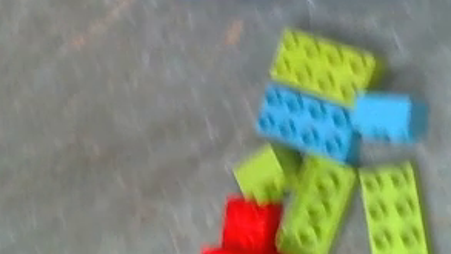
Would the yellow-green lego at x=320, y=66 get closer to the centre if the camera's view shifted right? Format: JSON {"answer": "yes"}
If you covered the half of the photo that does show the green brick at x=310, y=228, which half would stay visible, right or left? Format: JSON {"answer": "left"}
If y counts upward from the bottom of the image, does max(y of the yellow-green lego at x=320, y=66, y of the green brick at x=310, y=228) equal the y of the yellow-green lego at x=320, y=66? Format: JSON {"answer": "yes"}
